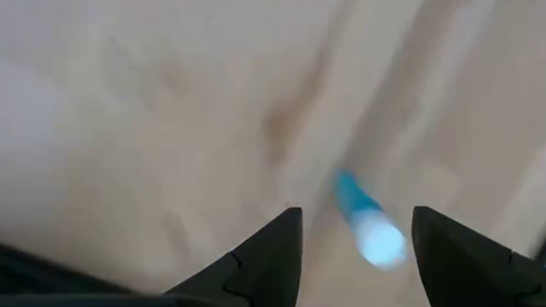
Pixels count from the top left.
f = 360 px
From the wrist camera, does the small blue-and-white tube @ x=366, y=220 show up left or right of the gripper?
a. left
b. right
b
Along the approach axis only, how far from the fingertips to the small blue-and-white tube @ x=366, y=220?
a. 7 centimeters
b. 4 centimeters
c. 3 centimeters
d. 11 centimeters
a
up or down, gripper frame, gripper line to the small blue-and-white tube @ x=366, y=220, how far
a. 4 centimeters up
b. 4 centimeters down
b
